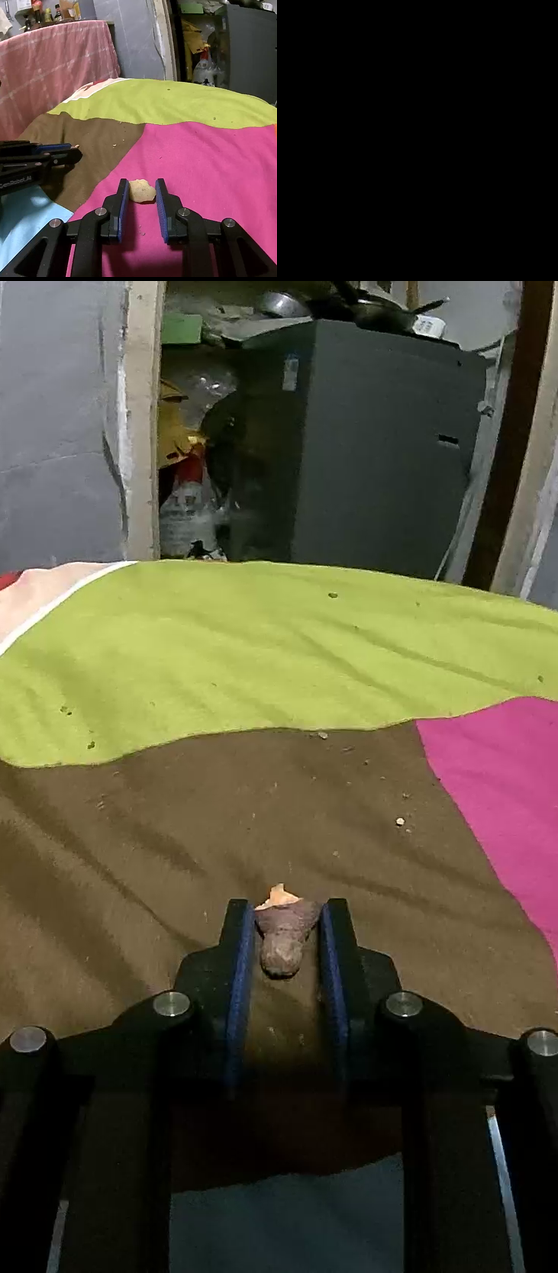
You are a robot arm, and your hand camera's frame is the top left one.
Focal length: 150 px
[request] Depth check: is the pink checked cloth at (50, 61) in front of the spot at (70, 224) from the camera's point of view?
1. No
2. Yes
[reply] 1
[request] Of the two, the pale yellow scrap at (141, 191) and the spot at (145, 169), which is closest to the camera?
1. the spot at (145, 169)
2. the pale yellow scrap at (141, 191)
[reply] 2
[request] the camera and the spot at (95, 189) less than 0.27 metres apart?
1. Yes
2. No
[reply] 1
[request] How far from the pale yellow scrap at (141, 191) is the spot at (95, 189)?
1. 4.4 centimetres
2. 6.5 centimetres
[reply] 1
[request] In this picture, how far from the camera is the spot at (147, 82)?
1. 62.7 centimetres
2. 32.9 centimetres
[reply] 2
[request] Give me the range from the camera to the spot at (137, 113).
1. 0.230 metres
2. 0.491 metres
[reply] 1
